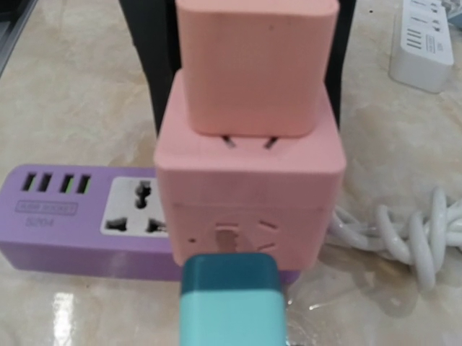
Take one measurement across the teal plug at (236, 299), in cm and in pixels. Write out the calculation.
Actual size ≈ 2.6 cm
Opposite edges: (180, 299), (284, 299)
Size in pixels = 284 − 180 = 104 px
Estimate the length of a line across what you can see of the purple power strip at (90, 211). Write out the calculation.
Actual size ≈ 5.6 cm
Opposite edges: (89, 276), (92, 166)
Size in pixels = √((92 − 89)² + (276 − 166)²) = 110 px
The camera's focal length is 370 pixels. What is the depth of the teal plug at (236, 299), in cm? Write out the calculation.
Distance = focal length × actual size ÷ size in pixels = 370 × 2.6 ÷ 104 = 9.2 cm
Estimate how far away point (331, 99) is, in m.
0.146
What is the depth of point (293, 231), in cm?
12.5
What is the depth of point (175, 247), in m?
0.132
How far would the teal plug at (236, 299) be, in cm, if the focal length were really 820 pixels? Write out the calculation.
Distance = focal length × actual size ÷ size in pixels = 820 × 2.6 ÷ 104 = 20.5 cm
